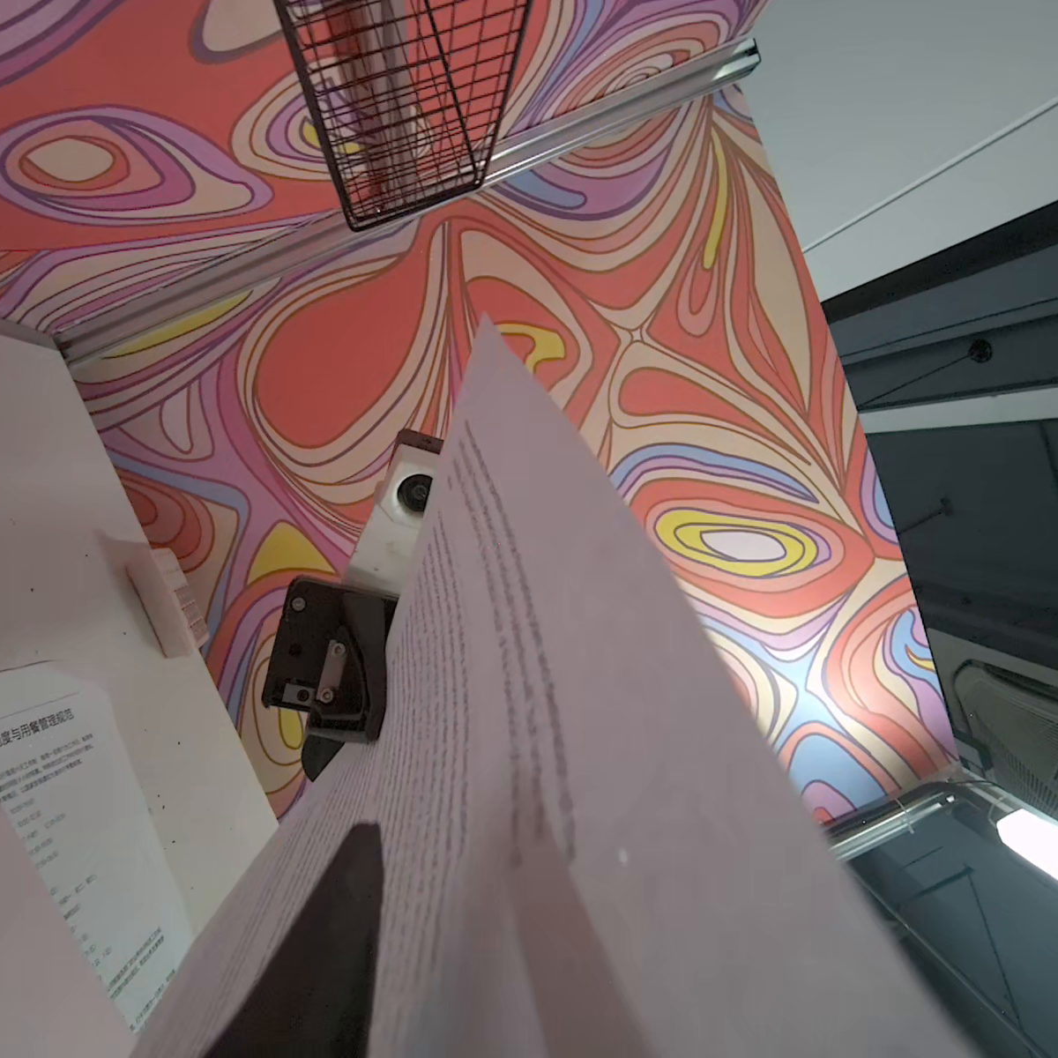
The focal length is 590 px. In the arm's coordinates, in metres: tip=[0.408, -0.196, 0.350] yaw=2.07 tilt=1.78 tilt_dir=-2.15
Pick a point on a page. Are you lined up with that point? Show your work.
Page: pixel (622, 901)
Going straight down, the gripper lands: left of the image
Offset right in the image ≈ -0.001 m
Offset up in the image ≈ -0.028 m
Image right, in the arm's axes = (cos(yaw), sin(yaw)) = (cos(2.07), sin(2.07)) = (-0.479, 0.878)
Image up, in the arm's axes = (-sin(yaw), cos(yaw)) = (-0.878, -0.479)
Move = offset right × image right + offset up × image up = -0.001 × (-0.479, 0.878) + (-0.028) × (-0.878, -0.479) = (0.025, 0.013) m
New position = tip + move = (0.408, -0.196) + (0.025, 0.013) = (0.433, -0.183) m
Length of the move = √(0.025² + 0.013²) = 0.028 m
Lined up (within 0.02 m)? 0.028 ≥ 0.02, so no
